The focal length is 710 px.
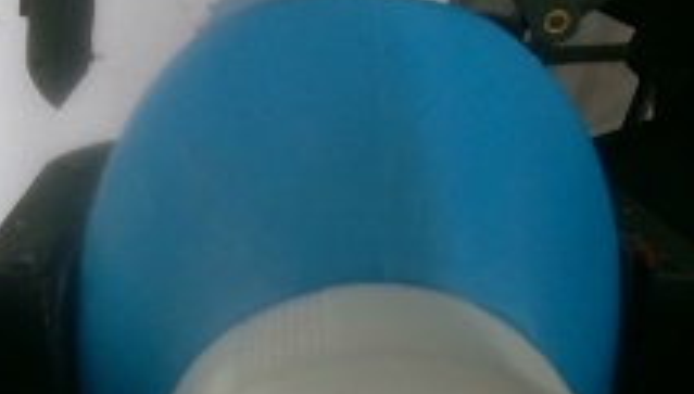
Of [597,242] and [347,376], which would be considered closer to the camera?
[347,376]

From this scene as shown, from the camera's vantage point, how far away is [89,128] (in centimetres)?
32.5

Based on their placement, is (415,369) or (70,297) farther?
(70,297)

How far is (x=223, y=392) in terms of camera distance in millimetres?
55

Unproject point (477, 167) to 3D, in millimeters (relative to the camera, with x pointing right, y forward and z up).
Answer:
(13, 75, 3)

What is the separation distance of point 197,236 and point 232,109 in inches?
0.55

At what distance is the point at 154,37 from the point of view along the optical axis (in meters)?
0.317

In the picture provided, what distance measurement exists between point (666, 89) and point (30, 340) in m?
0.508

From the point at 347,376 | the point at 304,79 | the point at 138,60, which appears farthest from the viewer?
the point at 138,60

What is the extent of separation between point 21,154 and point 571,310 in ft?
1.007

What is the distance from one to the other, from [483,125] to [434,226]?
0.013m

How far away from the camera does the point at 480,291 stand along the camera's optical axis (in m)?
0.071

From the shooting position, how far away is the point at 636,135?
514 mm

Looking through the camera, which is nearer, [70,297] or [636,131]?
[70,297]

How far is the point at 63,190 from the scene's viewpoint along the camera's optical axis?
3.51 inches

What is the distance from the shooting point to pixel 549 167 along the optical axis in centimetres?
8.0

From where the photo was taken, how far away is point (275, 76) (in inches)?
2.94

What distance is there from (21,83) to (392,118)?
29.1cm

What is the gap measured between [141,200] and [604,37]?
0.932 metres

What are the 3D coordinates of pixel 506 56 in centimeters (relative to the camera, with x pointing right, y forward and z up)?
(1.8, 8.3, 1.6)

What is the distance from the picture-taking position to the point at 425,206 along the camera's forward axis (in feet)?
0.233

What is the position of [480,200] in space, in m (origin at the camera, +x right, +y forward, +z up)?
(0.013, 0.074, 0.000)

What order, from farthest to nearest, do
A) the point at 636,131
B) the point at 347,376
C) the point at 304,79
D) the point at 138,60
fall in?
1. the point at 636,131
2. the point at 138,60
3. the point at 304,79
4. the point at 347,376
